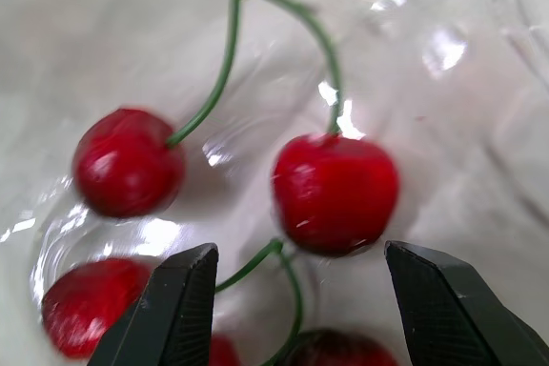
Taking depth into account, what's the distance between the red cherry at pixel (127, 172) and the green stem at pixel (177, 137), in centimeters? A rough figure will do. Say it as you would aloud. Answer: two centimetres
